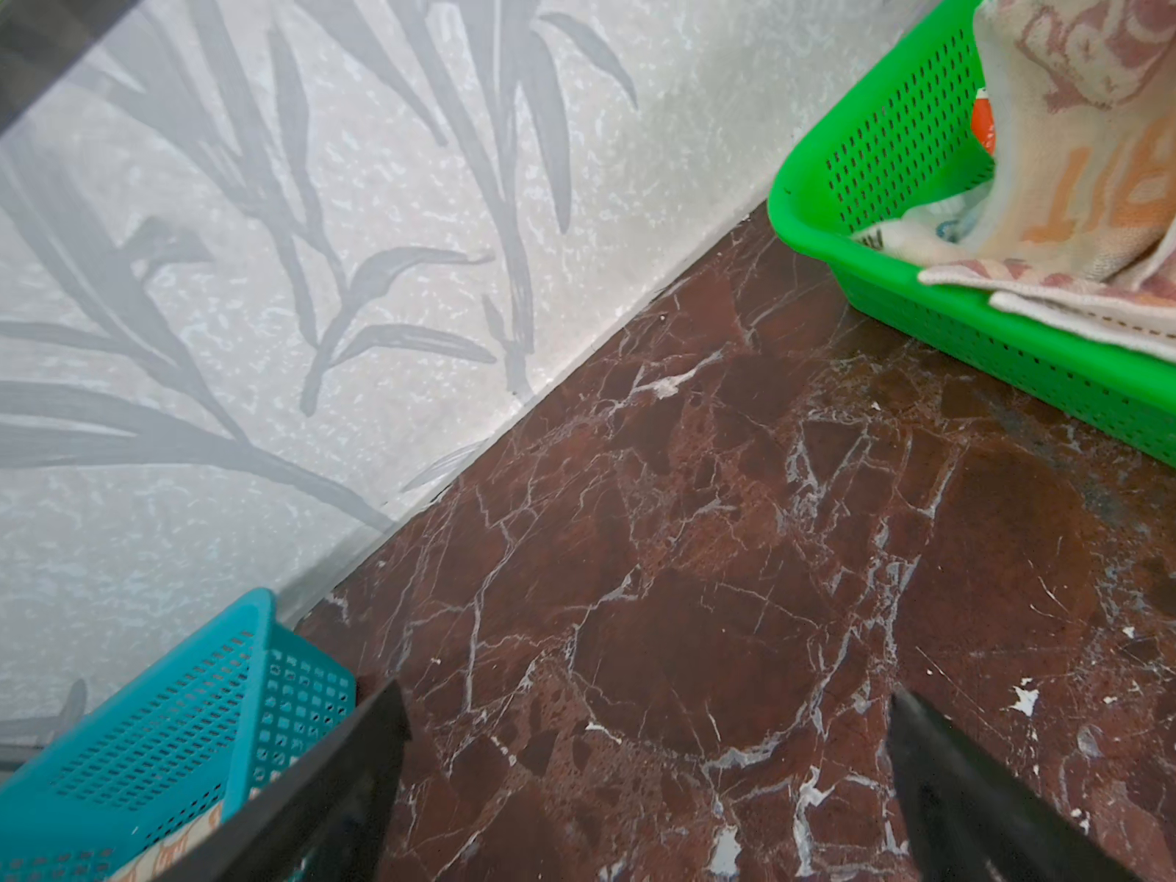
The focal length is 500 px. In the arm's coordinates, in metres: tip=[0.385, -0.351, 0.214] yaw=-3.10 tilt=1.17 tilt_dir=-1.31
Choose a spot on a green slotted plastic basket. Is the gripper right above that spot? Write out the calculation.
Green slotted plastic basket: at (889, 154)
Spot straight below the gripper: (829, 796)
Error right in the image ≈ 0.132 m
Error up in the image ≈ 0.345 m
Image right, in the arm's axes = (cos(yaw), sin(yaw)) = (cos(-3.10), sin(-3.10)) = (-0.999, -0.042)
Image up, in the arm's axes = (-sin(yaw), cos(yaw)) = (0.042, -0.999)
Move = error right × image right + error up × image up = 0.132 × (-0.999, -0.042) + 0.345 × (0.042, -0.999) = (-0.117, -0.350) m
Target = tip + move = (0.385, -0.351) + (-0.117, -0.350) = (0.268, -0.701) m
Distance to move = √((-0.117)² + (-0.350)²) = 0.369 m
Lined up (within 0.02 m)? 0.369 ≥ 0.02, so no
